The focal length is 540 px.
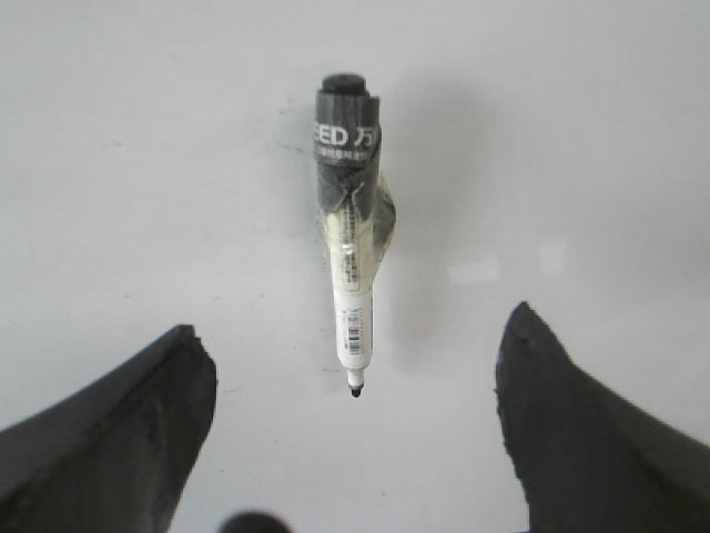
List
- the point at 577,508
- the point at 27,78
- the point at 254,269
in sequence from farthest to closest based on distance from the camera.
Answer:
1. the point at 254,269
2. the point at 27,78
3. the point at 577,508

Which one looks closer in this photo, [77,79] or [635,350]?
[77,79]

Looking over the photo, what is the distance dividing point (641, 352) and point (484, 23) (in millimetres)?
191

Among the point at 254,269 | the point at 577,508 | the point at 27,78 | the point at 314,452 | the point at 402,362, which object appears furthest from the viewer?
the point at 314,452

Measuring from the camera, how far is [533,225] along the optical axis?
230mm

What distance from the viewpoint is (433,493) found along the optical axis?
32.4 centimetres

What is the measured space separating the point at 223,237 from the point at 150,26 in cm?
7.9

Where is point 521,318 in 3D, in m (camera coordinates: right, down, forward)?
(0.034, 0.016, 0.112)

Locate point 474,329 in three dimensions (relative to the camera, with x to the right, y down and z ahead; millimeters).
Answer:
(56, 41, 257)

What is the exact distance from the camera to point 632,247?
242 mm

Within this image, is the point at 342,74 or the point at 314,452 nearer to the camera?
the point at 342,74

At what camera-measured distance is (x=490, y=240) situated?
231mm

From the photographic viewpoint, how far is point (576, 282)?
0.249 meters

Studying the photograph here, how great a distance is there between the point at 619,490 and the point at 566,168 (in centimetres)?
16.2

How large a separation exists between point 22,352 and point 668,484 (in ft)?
0.796

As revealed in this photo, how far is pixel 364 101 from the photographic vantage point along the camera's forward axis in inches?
6.32

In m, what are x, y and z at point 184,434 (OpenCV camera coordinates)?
(-0.034, 0.038, 0.109)

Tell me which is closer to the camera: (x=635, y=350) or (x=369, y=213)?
(x=369, y=213)

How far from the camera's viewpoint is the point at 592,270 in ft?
0.809

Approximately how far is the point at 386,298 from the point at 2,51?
0.165m

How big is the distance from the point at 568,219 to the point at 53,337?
0.725ft

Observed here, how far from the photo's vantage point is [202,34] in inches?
6.88

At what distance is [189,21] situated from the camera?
6.78 inches
